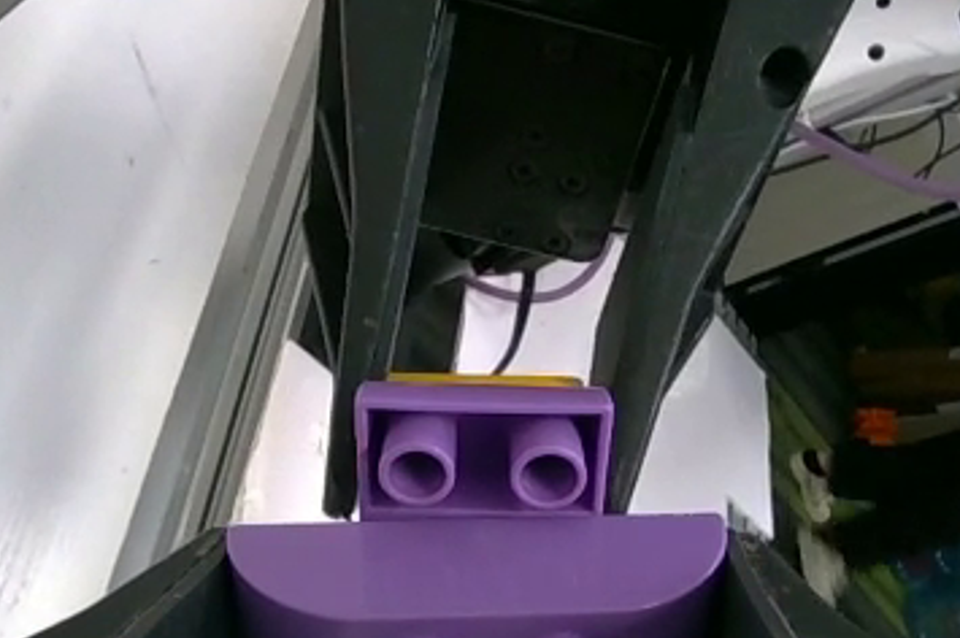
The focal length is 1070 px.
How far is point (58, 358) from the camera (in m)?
0.43
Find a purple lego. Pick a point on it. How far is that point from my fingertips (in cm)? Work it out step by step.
Where the fingertips would meet: pixel (443, 564), depth ≈ 14.9 cm
Purple lego: pixel (447, 450), depth ≈ 12.7 cm
Forward = object depth − fingertip depth = 12.7 − 14.9 = -2.2 cm
Right of the fingertips ≈ 0.1 cm
Down from the fingertips ≈ -1.6 cm
Distance = √(forward² + right² + down²) = √((-2.2)² + 0.1² + (-1.6)²) = 2.7 cm
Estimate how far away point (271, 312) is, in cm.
53.9
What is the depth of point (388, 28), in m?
0.16
